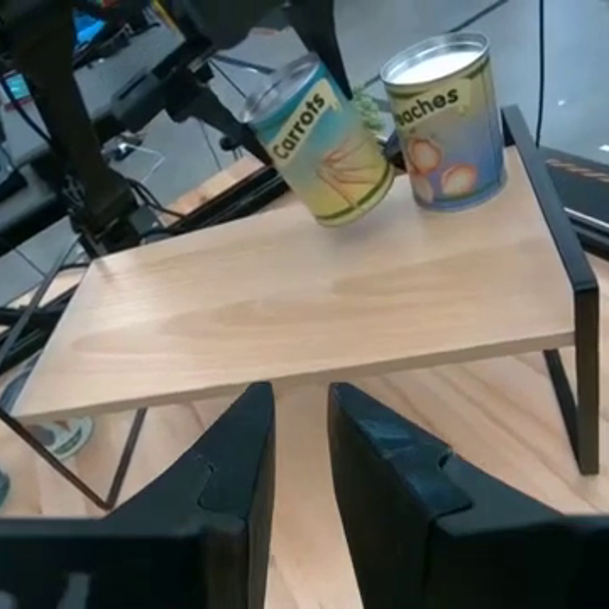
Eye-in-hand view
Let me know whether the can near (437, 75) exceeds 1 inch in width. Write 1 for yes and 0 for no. 1
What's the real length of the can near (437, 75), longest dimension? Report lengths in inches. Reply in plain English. 4.5 inches or so.
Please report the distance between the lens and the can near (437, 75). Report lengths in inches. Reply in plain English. The depth is 12.9 inches.
